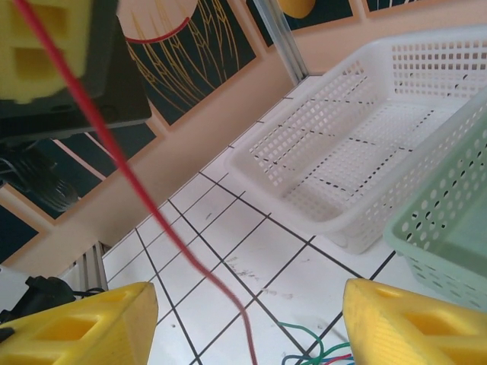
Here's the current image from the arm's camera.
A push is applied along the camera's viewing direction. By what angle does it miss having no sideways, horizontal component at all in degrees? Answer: 59
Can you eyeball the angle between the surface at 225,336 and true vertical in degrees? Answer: 90
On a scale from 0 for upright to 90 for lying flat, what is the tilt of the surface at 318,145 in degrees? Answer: 21
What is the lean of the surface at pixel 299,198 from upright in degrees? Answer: 88
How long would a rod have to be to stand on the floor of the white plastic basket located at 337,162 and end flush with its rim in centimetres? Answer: 10.1
